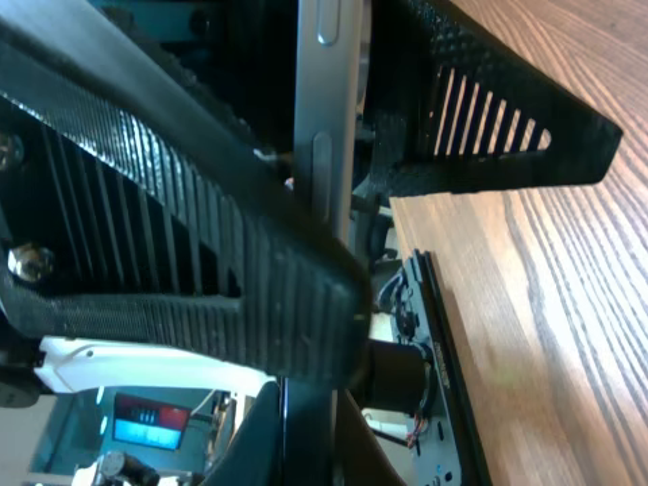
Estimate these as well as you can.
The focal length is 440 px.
| the point at (x=551, y=255) depth (from camera) | 12.9 in. |
| viewer distance to the point at (x=261, y=19) | 4.4 in. |
| proximity winner the point at (x=192, y=196) vs the point at (x=535, y=38) | The point at (x=192, y=196). |
| which farther the point at (x=579, y=357) or the point at (x=431, y=162) | The point at (x=579, y=357). |
| distance from camera to the point at (x=632, y=254) | 10.5 in. |
